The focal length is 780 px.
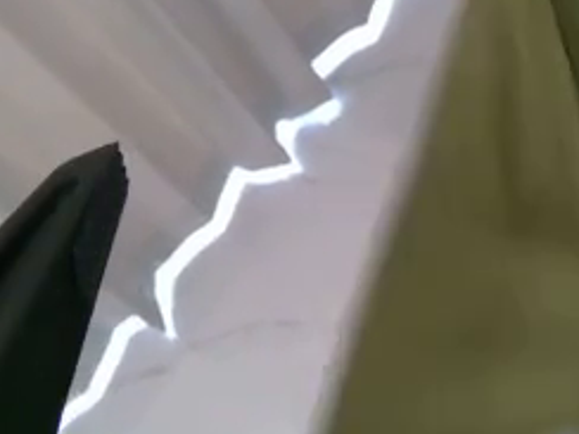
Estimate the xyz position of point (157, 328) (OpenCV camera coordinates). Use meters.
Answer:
(-0.253, 0.215, 1.540)

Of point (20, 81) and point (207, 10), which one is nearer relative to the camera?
point (20, 81)

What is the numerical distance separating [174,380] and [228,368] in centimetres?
11.6

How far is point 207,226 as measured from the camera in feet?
5.28

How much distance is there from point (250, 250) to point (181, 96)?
33.0 cm

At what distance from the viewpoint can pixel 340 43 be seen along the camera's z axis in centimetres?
171.6

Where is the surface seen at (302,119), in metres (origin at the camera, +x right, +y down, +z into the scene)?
(0.031, -0.212, 1.664)

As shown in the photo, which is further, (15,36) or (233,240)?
(233,240)

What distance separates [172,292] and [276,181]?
1.013 ft

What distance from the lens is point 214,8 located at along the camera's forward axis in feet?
4.73

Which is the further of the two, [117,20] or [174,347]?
[174,347]

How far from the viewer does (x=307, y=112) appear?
166.4 centimetres

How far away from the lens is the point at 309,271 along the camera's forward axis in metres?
1.46

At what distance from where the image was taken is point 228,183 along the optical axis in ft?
5.36

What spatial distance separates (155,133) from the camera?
146.4 cm

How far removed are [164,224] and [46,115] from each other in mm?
349

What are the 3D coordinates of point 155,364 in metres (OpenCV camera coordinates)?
(-0.252, 0.278, 1.507)

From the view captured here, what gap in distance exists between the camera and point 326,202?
1526 millimetres

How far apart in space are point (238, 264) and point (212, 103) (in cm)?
31.9

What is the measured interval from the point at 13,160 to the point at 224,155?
1.453 feet

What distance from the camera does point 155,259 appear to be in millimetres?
1568
